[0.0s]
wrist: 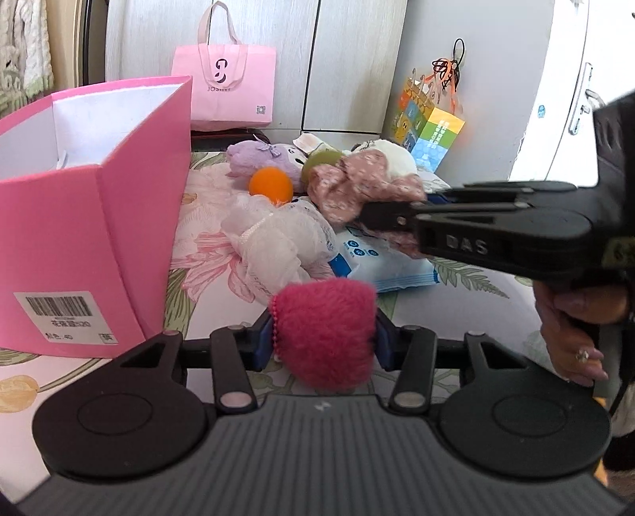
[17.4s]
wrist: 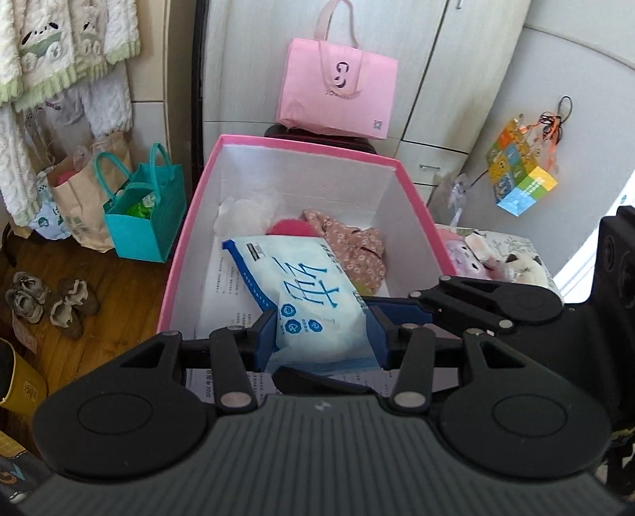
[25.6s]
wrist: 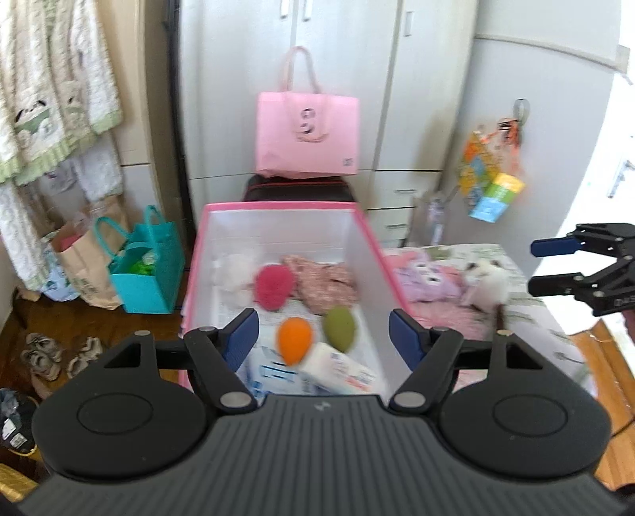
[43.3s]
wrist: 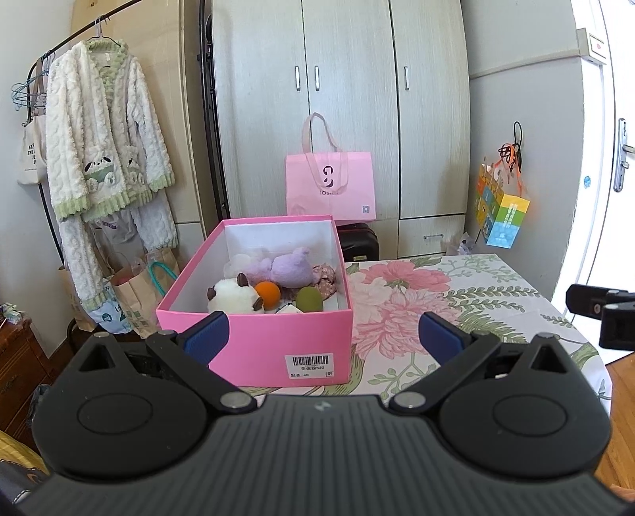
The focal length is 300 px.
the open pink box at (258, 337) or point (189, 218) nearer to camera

The open pink box at (258, 337)

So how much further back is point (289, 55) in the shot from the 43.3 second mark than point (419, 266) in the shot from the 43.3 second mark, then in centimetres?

About 38 centimeters

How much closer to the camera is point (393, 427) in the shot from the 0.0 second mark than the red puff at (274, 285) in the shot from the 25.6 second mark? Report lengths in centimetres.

32 centimeters

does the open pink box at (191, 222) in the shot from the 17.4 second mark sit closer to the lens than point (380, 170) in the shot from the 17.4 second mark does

Yes

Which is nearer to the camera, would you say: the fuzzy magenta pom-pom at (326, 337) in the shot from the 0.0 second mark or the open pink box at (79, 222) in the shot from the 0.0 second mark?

The open pink box

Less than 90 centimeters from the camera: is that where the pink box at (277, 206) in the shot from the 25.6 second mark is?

Yes

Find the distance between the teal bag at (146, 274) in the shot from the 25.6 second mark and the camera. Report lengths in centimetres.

About 78 centimeters

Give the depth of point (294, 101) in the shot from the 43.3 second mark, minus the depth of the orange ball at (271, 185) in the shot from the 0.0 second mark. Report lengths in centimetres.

77 centimeters

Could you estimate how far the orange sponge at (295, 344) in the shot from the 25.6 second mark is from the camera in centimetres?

About 30 centimeters

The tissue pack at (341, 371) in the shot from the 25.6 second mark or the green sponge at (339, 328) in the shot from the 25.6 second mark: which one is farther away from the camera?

The green sponge

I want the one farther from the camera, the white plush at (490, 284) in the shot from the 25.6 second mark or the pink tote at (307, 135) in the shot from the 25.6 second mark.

The pink tote

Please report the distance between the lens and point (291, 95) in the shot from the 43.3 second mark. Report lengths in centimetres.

About 101 centimeters

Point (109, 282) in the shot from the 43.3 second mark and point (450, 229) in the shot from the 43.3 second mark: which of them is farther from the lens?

Point (450, 229) in the shot from the 43.3 second mark

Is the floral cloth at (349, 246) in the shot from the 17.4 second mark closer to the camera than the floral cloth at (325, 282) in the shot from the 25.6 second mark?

Yes

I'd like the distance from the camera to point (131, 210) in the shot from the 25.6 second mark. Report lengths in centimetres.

About 107 centimeters

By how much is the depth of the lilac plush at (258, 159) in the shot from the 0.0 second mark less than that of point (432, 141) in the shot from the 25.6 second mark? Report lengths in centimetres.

85 centimeters

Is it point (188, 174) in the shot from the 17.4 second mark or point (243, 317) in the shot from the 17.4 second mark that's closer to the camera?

Point (243, 317) in the shot from the 17.4 second mark

